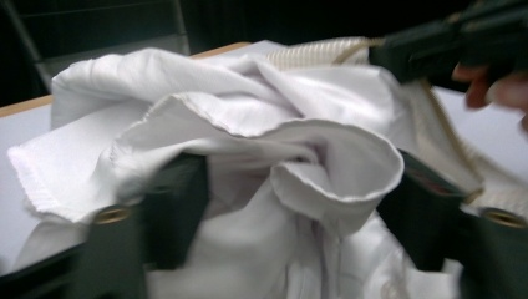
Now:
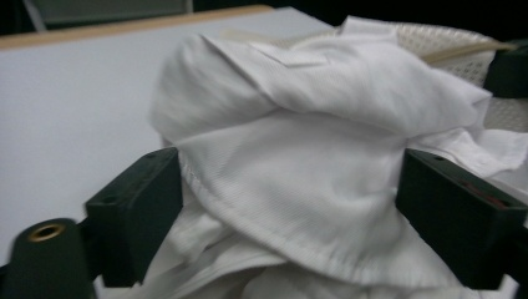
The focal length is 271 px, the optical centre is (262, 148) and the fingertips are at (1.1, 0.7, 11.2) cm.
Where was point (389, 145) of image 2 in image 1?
[281, 135]
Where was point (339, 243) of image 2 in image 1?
[239, 229]
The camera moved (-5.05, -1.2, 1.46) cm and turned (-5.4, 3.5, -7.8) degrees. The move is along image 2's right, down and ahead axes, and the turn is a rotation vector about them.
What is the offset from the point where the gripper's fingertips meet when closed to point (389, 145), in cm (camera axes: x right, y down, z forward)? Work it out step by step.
Same point in image 1: (281, 135)
Lens distortion: small
Corrected for the turn = (281, 135) rotated by (5.4, -3.5, 7.8) degrees = (268, 111)
Disparity in x = 268 - 389 = -121 px
Pixels from centre = 268 - 262 = 6 px
Depth = (focal length · move right - pixels from centre · move ahead) / disparity = (271 · (-5.05) - 6 · 1.46) / (-121) = (-1368.55 - 8.76) / (-121) = -1377.31 / (-121) = 11.4 cm
Right of the camera = (x - centre x) · depth / focal length = (389 - 262) · 11.4 / 271 = 5.3 cm
Down from the camera = (y - centre y) · depth / focal length = (145 - 148) · 11.4 / 271 = -0.1 cm
From the fingertips = (right, down, depth) - fingertips = (5.3, -0.1, 11.4) - (1.1, 0.7, 11.2) = (4.2, -0.8, 0.2) cm
Is that point where the fingertips would close? maybe
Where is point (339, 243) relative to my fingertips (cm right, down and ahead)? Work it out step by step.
Same point in image 1: (239, 229)
Lens distortion: small
Corrected for the turn = (239, 229) rotated by (5.4, -3.5, 7.8) degrees = (214, 198)
Disparity in x = 214 - 339 = -125 px
Pixels from centre = 214 - 262 = -48 px
Depth = (focal length · move right - pixels from centre · move ahead) / disparity = (271 · (-5.05) - (-48) · 1.46) / (-125) = (-1368.55 - (-70.08)) / (-125) = -1298.47 / (-125) = 10.4 cm
Right of the camera = (x - centre x) · depth / focal length = (339 - 262) · 10.4 / 271 = 3.0 cm
Down from the camera = (y - centre y) · depth / focal length = (243 - 148) · 10.4 / 271 = 3.6 cm
From the fingertips = (right, down, depth) - fingertips = (3.0, 3.6, 10.4) - (1.1, 0.7, 11.2) = (1.9, 2.9, -0.8) cm
Is that point where the fingertips would close? no
